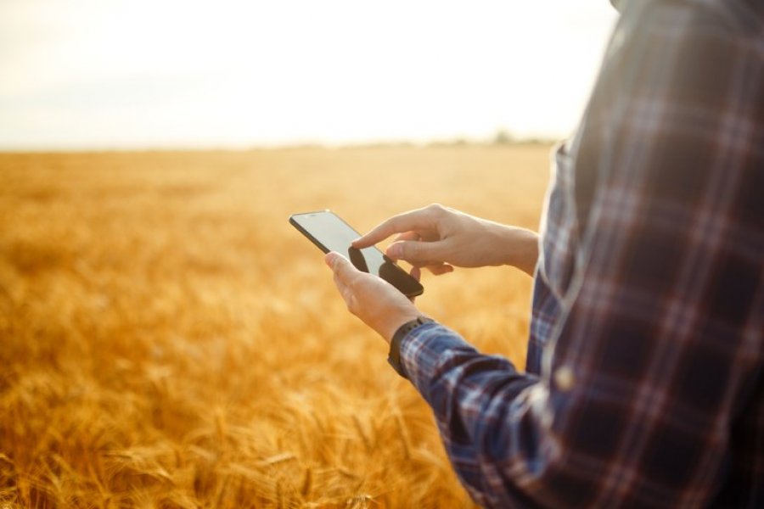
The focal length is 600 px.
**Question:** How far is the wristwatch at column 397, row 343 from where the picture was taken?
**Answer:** Approximately 608 millimeters

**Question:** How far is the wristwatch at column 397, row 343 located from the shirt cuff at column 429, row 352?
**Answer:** Approximately 48 millimeters

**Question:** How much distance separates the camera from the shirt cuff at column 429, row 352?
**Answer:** Approximately 569 millimeters

